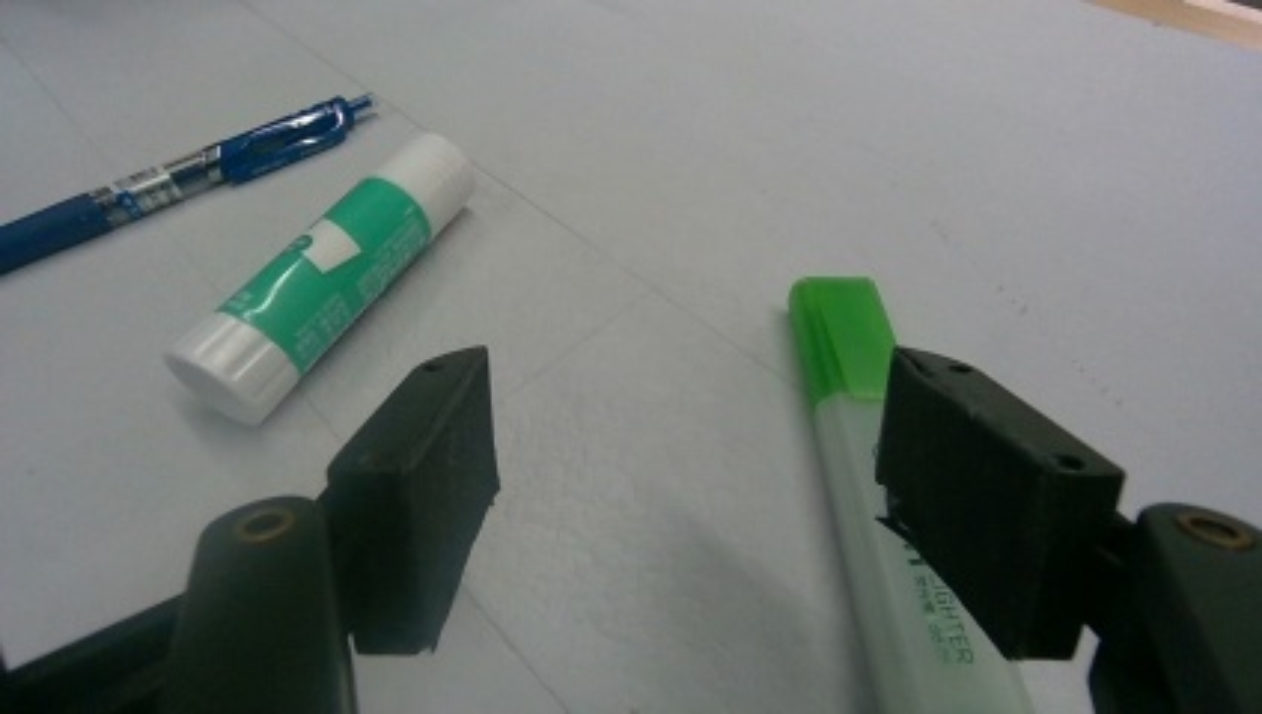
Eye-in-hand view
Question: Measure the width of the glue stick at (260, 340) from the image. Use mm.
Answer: 23 millimeters

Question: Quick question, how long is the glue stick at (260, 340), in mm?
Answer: Around 97 millimeters, longest side.

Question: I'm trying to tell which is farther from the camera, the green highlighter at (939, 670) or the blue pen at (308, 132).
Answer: My answer is the blue pen.

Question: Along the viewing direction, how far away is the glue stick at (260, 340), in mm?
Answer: About 149 millimeters.

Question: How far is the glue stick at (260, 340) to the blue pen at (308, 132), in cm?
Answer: Close to 11.5 centimeters.

